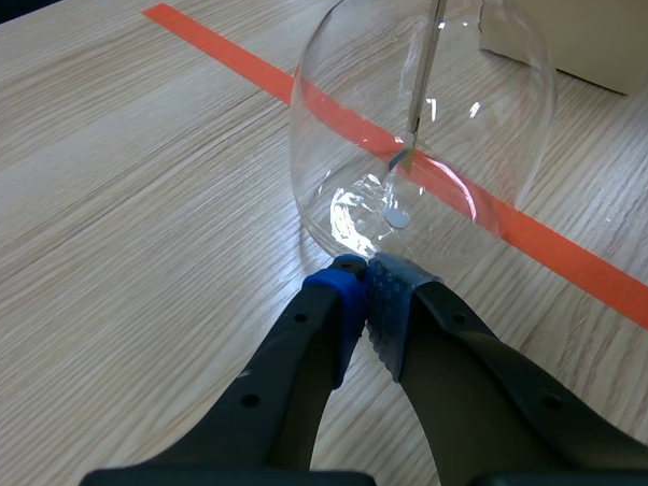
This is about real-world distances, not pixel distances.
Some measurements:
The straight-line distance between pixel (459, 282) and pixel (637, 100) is 17.0cm.
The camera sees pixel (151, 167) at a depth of 22.0cm.
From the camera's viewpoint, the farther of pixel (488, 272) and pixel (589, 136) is pixel (589, 136).
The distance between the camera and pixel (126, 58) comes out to 27.7cm.
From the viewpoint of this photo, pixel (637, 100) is 23.9cm away.
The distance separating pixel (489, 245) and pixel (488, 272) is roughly 1.4cm.
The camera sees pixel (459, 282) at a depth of 17.6cm.
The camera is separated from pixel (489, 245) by 18.6cm.
